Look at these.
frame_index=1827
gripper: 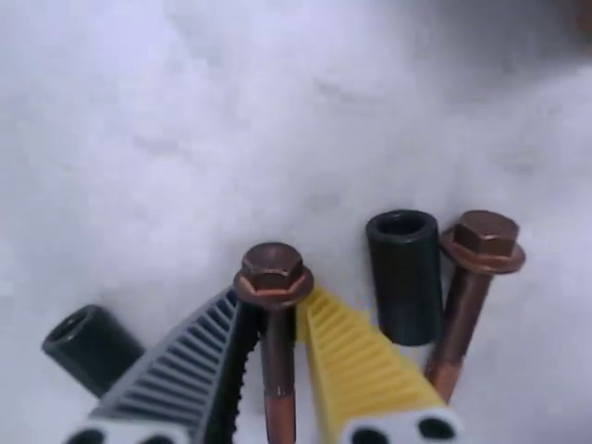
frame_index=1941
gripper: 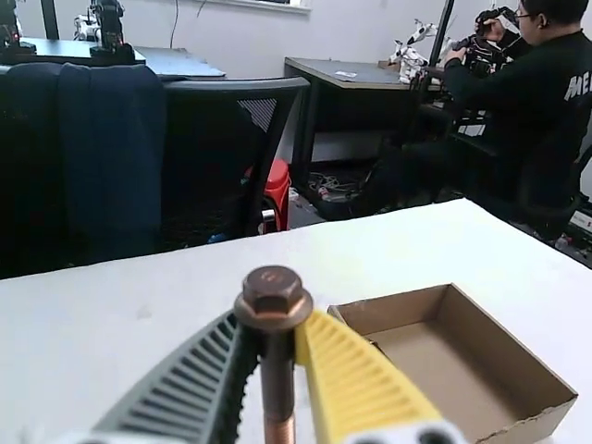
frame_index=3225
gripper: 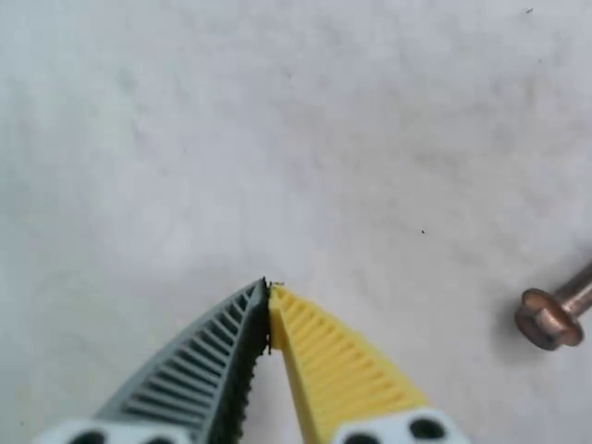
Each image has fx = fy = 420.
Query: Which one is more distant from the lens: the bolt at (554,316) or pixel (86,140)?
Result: pixel (86,140)
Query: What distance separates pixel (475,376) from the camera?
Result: approximately 13.6 cm
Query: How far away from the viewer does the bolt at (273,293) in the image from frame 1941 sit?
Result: approximately 10.6 cm
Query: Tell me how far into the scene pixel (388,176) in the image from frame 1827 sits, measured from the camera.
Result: approximately 10.8 cm
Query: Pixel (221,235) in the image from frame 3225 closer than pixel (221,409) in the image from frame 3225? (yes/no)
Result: no
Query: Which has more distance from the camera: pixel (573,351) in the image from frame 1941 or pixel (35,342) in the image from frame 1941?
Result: pixel (573,351) in the image from frame 1941
